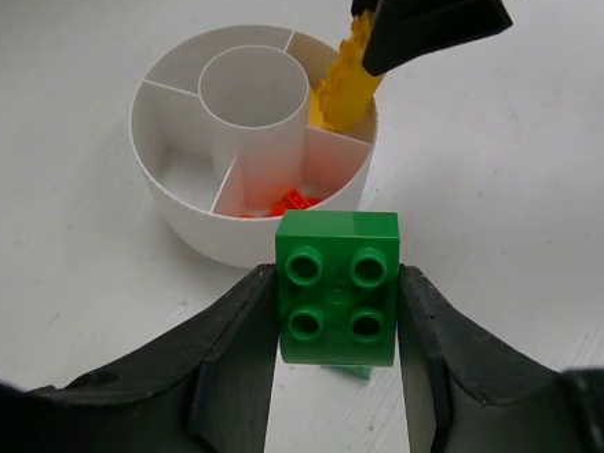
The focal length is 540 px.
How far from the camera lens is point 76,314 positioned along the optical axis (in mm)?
368

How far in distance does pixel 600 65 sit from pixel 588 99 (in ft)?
0.16

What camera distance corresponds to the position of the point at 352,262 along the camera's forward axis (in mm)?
134

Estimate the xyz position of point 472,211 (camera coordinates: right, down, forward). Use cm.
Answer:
(13.3, -1.2, 40.9)

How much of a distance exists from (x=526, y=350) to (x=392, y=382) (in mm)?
98

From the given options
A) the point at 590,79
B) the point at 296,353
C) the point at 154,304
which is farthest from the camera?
the point at 590,79

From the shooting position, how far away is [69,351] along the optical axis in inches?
14.05

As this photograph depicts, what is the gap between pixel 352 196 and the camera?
1.080 feet

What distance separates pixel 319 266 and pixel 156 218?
28.7 cm

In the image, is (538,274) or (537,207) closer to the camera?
(538,274)

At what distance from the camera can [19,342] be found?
1.178ft

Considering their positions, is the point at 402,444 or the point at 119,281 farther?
the point at 119,281

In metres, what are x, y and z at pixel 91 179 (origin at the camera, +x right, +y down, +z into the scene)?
(-0.154, -0.035, 0.414)

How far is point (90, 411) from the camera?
1.87 inches

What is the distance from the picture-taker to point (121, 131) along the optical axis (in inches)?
17.12

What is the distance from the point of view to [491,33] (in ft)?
0.82

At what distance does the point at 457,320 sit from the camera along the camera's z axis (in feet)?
0.33

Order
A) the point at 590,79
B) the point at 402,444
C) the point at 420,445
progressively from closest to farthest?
the point at 420,445
the point at 402,444
the point at 590,79

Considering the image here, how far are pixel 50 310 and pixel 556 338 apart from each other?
0.34m

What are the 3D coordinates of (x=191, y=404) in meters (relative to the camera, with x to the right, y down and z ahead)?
(-0.014, 0.024, 0.074)

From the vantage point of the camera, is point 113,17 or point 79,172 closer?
point 79,172

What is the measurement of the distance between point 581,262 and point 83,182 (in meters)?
0.38

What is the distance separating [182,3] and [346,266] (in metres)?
0.44
